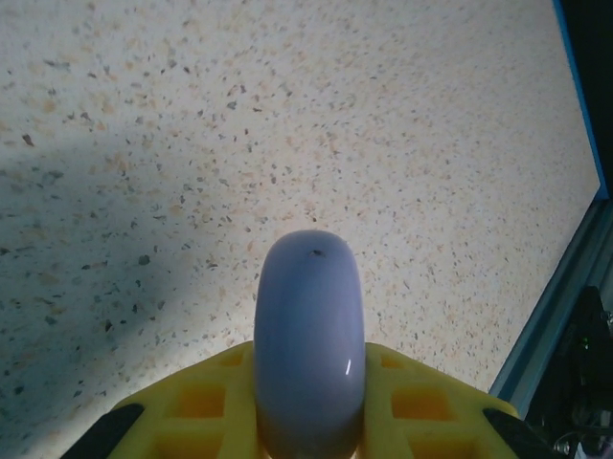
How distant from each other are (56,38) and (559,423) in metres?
0.410

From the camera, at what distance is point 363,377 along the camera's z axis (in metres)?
0.065

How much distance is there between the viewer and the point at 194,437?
0.055 metres

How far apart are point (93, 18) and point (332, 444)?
0.470 ft

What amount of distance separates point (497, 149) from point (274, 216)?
0.229m

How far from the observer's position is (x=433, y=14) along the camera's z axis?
0.853 feet

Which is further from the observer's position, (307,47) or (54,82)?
(307,47)

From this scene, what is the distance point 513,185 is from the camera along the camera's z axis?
12.33 inches

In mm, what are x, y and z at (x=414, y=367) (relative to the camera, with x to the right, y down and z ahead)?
(21, 27, 73)

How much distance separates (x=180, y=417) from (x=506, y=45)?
0.395 m

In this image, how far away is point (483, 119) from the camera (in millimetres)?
291

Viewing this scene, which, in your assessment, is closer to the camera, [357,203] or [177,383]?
[177,383]

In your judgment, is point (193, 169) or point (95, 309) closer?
point (95, 309)

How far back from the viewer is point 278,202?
161mm

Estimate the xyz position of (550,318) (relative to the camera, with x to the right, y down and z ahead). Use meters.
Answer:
(0.228, 0.084, 0.345)

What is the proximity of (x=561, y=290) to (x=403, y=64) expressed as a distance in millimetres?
288

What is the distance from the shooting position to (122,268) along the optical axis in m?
0.120

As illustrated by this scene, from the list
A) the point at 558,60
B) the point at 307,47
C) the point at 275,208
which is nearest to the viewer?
the point at 275,208

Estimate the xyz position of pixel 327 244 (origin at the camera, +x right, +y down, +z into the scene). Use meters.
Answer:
(0.004, 0.003, 0.074)

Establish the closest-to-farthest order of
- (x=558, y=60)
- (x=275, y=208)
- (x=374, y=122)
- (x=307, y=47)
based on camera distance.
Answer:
(x=275, y=208) < (x=307, y=47) < (x=374, y=122) < (x=558, y=60)

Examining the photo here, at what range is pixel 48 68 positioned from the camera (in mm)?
113

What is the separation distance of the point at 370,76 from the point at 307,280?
17.6cm

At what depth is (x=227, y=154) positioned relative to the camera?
14.8 centimetres
